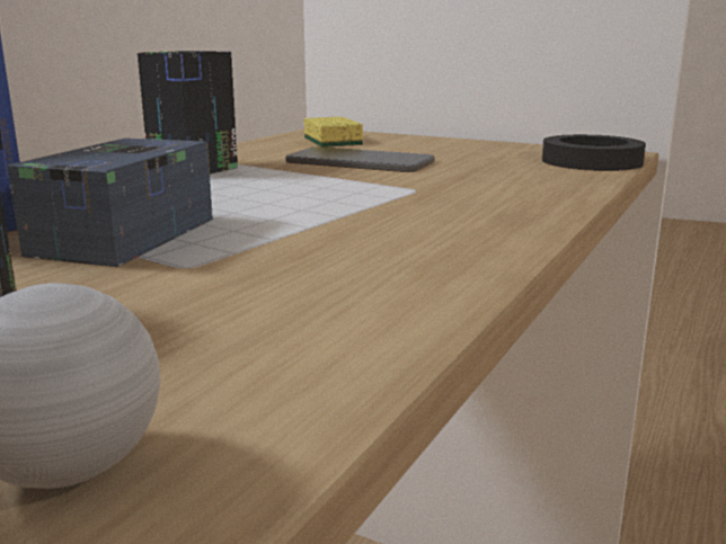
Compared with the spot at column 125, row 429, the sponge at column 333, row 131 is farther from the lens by 69.5 centimetres.
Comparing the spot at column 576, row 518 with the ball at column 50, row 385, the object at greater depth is the spot at column 576, row 518.
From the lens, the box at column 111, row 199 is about 44.2 centimetres away.
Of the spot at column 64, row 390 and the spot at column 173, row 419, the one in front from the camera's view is the spot at column 64, row 390.
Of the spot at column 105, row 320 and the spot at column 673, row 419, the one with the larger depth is the spot at column 673, row 419.
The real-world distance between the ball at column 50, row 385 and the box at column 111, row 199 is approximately 25.7 centimetres.
